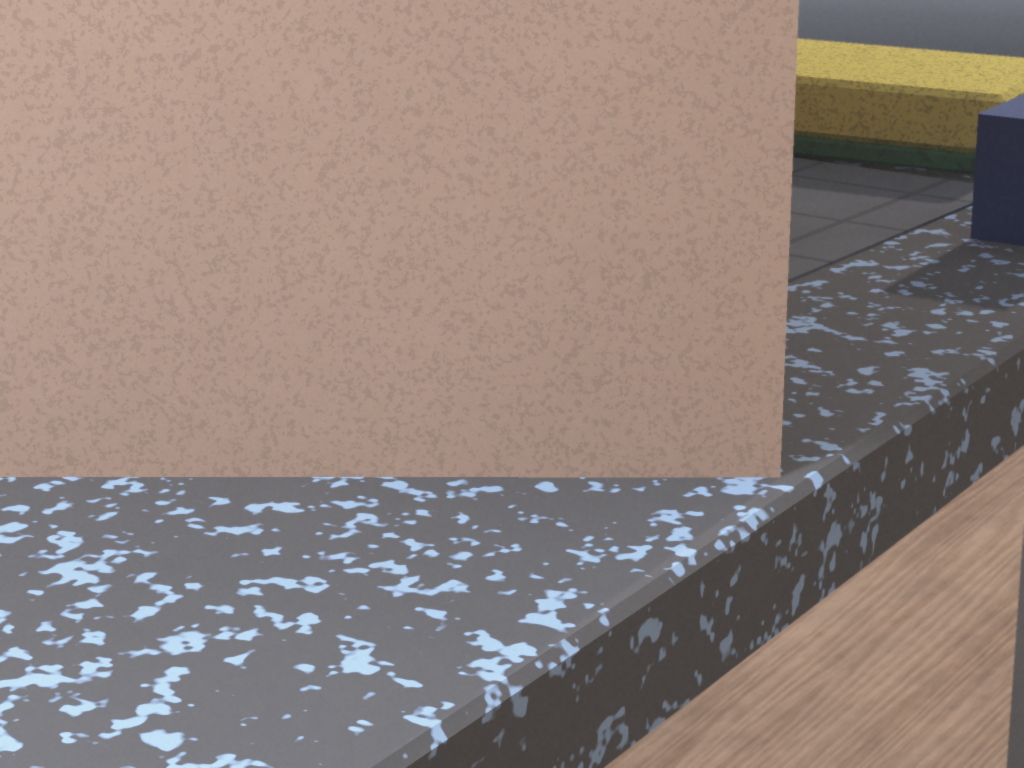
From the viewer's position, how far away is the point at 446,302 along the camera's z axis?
466 mm

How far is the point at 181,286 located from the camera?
0.464 meters

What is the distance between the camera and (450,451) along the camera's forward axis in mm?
475

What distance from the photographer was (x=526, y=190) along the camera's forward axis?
459 millimetres

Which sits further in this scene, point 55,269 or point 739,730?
point 739,730

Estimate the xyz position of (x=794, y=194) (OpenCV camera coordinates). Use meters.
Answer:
(0.082, -0.055, 0.708)

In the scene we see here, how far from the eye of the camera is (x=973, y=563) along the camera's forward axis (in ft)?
9.678

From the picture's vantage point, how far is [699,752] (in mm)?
2454

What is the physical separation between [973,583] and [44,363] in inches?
98.95

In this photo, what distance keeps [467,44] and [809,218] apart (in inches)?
9.72

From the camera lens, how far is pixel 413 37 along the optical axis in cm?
45.1

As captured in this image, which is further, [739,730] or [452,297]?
[739,730]

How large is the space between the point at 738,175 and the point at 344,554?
0.338 ft

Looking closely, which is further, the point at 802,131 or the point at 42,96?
the point at 802,131

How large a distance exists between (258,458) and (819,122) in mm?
327

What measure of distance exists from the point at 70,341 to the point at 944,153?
351 millimetres

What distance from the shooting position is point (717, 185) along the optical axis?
0.460 m

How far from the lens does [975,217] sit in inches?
25.97

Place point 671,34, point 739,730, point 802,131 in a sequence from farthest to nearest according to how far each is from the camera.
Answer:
point 739,730 > point 802,131 > point 671,34

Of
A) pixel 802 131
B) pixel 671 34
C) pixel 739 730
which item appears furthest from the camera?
pixel 739 730

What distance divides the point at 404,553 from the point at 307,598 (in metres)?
0.026

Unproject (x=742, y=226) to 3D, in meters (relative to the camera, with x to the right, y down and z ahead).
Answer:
(0.044, -0.030, 0.462)

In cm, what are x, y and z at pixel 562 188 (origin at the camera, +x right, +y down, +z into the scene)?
(0.9, -3.7, 45.9)
